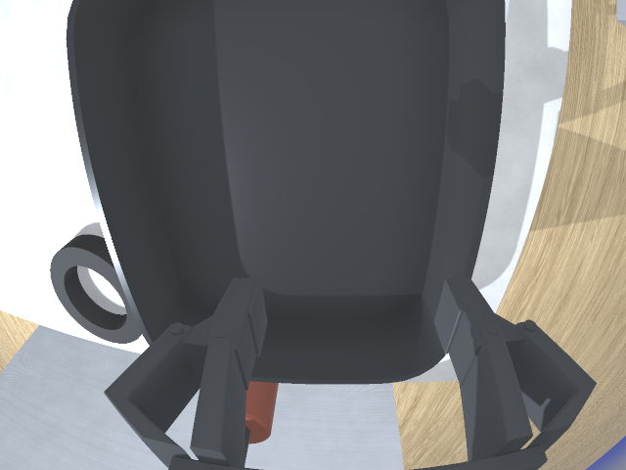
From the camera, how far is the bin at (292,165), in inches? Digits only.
8.2
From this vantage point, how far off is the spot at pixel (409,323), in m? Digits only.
0.251
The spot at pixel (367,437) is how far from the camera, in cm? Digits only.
51.9
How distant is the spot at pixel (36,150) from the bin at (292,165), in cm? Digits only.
23.7
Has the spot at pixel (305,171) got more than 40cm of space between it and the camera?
no
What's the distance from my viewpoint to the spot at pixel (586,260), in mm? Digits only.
1109
